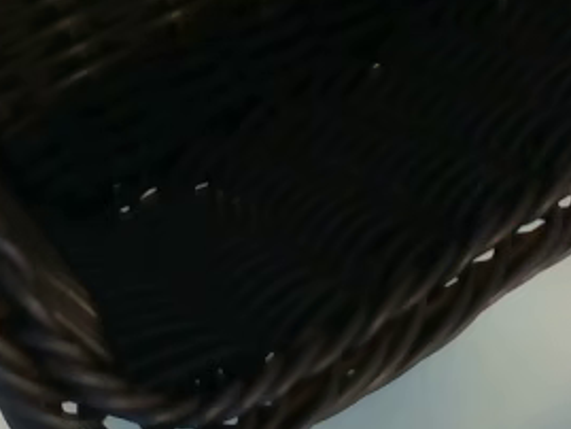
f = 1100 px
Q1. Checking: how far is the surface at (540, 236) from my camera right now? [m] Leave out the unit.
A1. 0.183

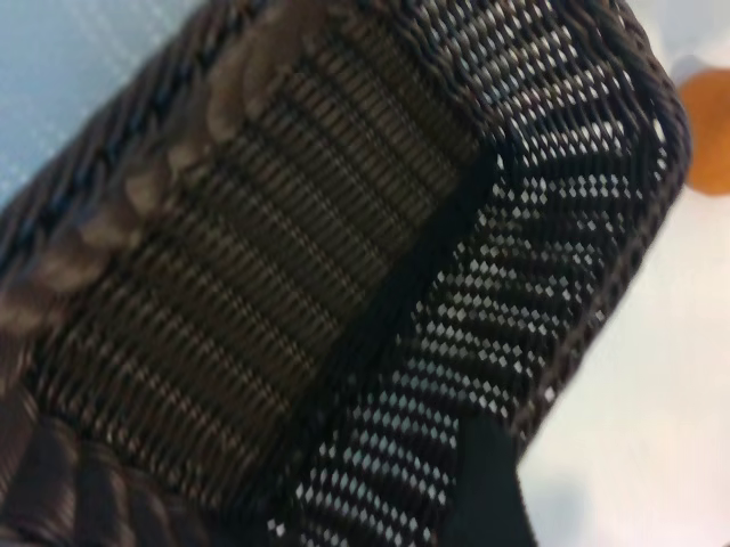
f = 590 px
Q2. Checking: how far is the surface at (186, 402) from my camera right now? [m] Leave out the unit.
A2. 0.201

